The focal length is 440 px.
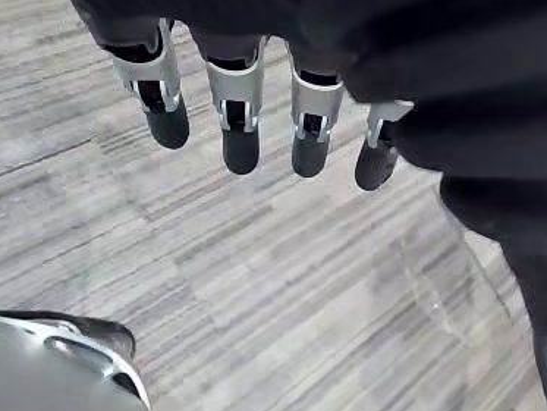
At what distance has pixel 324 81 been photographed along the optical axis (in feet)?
0.42

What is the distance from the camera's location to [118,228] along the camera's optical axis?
0.61 meters

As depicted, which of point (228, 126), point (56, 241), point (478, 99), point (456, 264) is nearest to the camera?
point (478, 99)

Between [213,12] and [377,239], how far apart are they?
2.189ft

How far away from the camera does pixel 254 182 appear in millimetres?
680

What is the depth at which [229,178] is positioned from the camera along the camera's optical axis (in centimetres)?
67.1

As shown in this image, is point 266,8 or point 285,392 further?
point 285,392

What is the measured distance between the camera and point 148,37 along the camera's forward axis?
108mm

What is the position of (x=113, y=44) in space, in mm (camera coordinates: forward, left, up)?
(114, 36, 37)

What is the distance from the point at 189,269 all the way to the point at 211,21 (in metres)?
0.57

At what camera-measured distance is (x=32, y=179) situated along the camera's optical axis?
604 millimetres

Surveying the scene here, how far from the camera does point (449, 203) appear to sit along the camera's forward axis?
0.07 m

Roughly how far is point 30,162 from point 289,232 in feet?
1.12

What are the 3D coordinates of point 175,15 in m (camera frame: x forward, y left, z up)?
(0.076, 0.015, 0.030)

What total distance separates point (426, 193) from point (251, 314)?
0.37 m

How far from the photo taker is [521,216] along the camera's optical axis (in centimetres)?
5.7

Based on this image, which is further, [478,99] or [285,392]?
[285,392]

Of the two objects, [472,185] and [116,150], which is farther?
[116,150]

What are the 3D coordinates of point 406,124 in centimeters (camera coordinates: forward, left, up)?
(6.4, -2.0, 1.2)

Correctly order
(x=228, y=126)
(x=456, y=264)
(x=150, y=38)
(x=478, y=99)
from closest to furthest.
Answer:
(x=478, y=99) < (x=150, y=38) < (x=228, y=126) < (x=456, y=264)

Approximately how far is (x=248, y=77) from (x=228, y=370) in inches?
20.44

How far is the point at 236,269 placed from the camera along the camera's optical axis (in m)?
0.64

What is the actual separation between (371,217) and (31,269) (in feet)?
1.56
